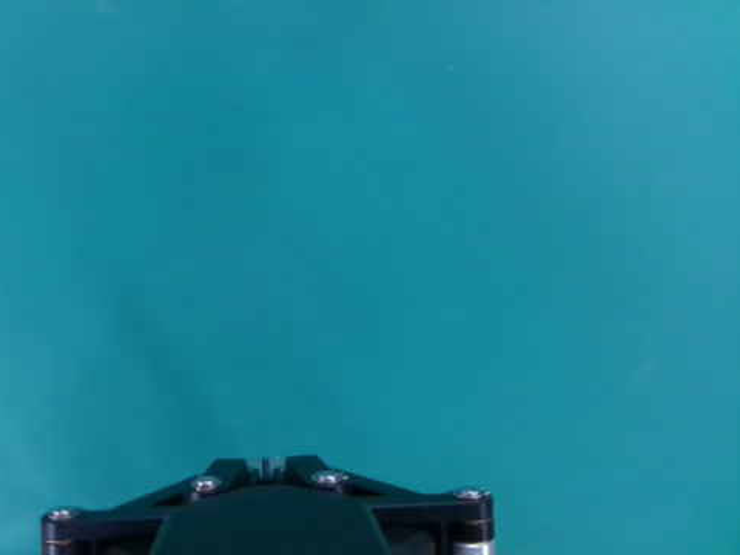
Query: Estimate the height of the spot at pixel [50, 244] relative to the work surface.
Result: 0.0cm
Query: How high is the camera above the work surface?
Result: 43.0cm
